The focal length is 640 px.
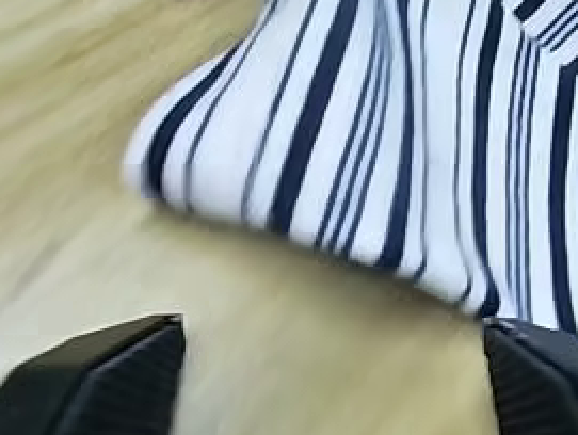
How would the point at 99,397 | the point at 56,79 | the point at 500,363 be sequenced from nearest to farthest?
the point at 99,397 → the point at 500,363 → the point at 56,79

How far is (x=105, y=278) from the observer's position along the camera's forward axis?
106mm

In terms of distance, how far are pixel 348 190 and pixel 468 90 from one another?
4.3 centimetres

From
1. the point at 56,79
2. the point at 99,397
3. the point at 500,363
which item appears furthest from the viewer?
the point at 56,79

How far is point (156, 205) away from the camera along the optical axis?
113 mm

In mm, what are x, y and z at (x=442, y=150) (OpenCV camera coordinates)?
(29, -13, 122)

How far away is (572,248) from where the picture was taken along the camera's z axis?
118 millimetres

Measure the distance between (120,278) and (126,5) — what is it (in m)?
0.059

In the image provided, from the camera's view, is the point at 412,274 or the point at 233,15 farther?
the point at 233,15

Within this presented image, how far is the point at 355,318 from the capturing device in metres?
0.106

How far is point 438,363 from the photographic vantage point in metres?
0.103

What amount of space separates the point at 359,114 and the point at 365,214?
18 millimetres

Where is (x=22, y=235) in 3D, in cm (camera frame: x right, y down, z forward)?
(-4.2, 0.3, 10.8)

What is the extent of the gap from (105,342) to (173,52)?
65 mm

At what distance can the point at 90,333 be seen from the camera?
0.326 ft

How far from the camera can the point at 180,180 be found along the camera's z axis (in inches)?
4.31

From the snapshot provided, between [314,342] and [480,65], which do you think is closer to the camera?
[314,342]

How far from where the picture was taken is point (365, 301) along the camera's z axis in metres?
0.107

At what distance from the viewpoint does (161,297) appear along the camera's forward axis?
0.105 meters

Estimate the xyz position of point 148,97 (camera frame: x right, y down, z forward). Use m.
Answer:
(-0.025, -0.021, 0.124)

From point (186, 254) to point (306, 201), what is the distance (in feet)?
0.071

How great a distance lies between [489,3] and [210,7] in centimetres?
6.3

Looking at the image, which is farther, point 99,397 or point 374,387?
point 374,387
